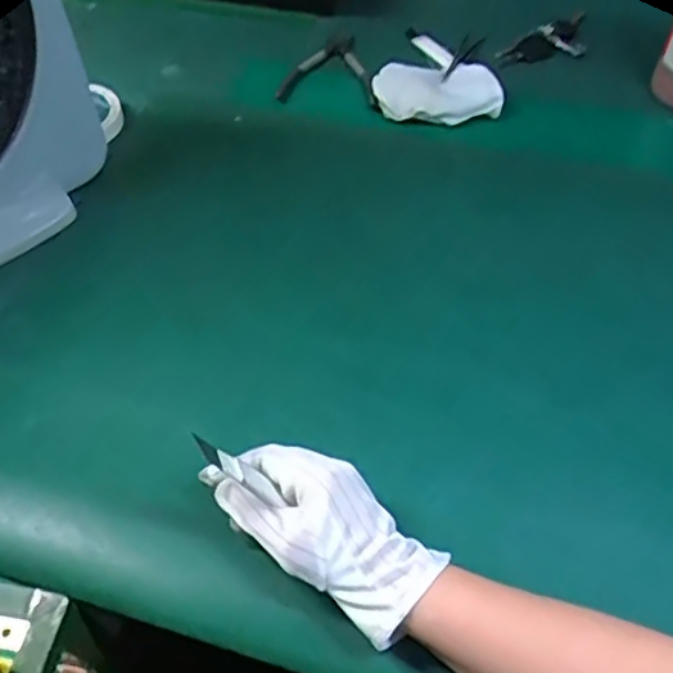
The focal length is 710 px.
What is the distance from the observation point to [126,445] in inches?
21.21

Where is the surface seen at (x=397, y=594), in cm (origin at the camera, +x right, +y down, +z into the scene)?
(3.5, 14.6, 40.6)

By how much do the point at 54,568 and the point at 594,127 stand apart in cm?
68.3

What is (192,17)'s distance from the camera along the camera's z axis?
0.86m

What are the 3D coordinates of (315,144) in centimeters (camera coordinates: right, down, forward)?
(-2.1, -19.0, 70.6)

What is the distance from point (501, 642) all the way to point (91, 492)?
0.967 feet

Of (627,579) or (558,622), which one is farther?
(627,579)

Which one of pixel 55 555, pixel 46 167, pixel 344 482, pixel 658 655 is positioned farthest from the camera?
pixel 46 167

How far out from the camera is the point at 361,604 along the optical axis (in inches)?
16.09

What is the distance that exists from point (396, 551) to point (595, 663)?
118mm

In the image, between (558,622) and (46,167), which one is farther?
(46,167)

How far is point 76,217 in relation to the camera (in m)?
0.66

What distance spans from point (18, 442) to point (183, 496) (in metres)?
0.13

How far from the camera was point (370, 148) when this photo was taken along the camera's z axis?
0.70 meters

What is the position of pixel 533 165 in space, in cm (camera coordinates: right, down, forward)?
(17.5, -15.3, 63.5)

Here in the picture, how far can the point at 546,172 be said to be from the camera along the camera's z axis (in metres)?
0.62

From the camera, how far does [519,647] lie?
1.251 ft

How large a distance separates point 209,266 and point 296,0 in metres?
0.41

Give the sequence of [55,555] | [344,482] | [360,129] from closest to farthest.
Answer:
[344,482]
[55,555]
[360,129]

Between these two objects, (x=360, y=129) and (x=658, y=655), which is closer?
(x=658, y=655)

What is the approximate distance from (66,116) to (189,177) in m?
0.13

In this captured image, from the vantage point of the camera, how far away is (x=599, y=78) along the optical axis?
0.73 meters

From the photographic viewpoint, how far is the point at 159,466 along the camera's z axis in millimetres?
523
